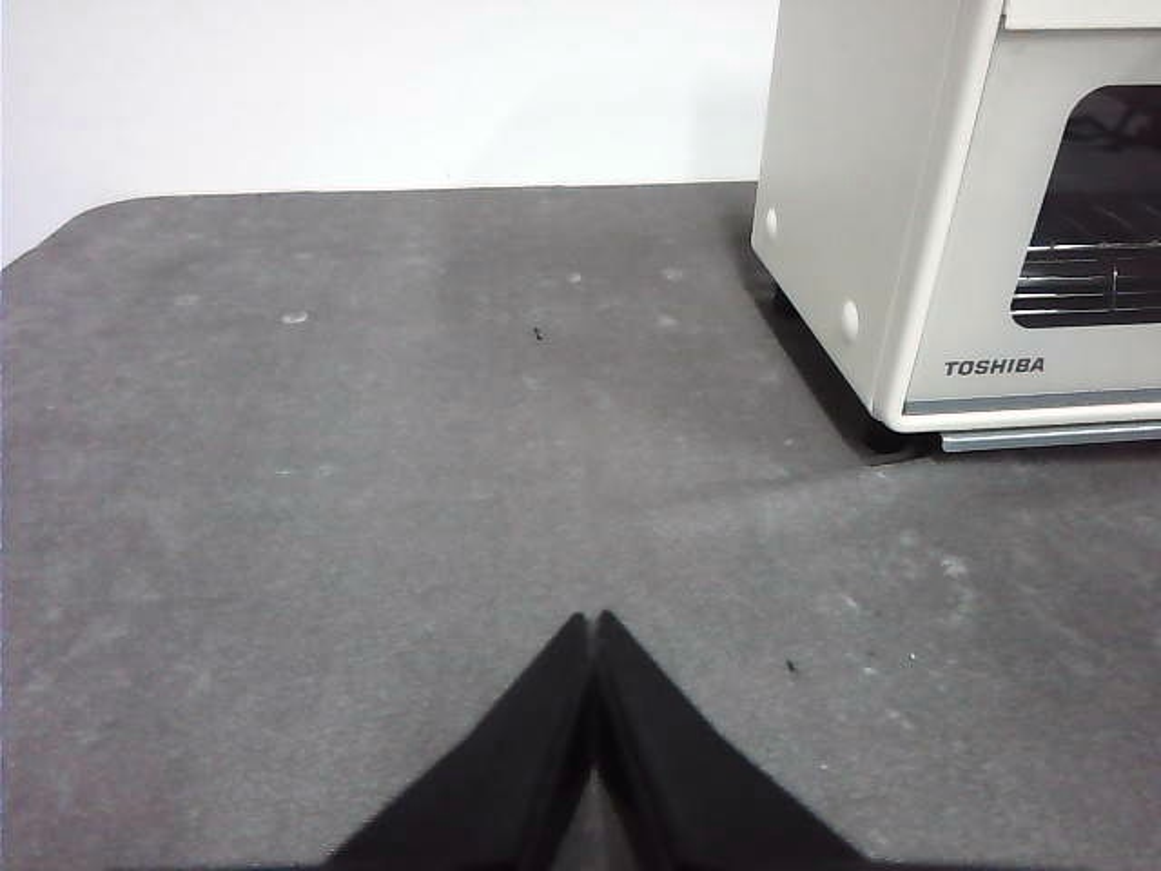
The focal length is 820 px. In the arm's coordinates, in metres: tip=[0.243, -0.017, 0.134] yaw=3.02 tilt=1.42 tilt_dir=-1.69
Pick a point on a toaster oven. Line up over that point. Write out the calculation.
Toaster oven: at (956, 216)
Going straight down, the gripper lands: below the picture
Error right in the picture ≈ 0.127 m
Error up in the picture ≈ 0.199 m
Picture right, in the arm's axes = (cos(yaw), sin(yaw)) = (cos(3.02), sin(3.02)) = (-0.993, 0.121)
Picture up, in the arm's axes = (-sin(yaw), cos(yaw)) = (-0.121, -0.993)
Move = error right * picture right + error up * picture up = 0.127 * (-0.993, 0.121) + 0.199 * (-0.121, -0.993) = (-0.150, -0.182) m
Goal = tip + move = (0.243, -0.017) + (-0.150, -0.182) = (0.093, -0.199) m
Length of the move = sqrt((-0.150)^2 + (-0.182)^2) = 0.236 m
Lined up to begin with (within 0.02 m)? 0.236 >= 0.02, so no
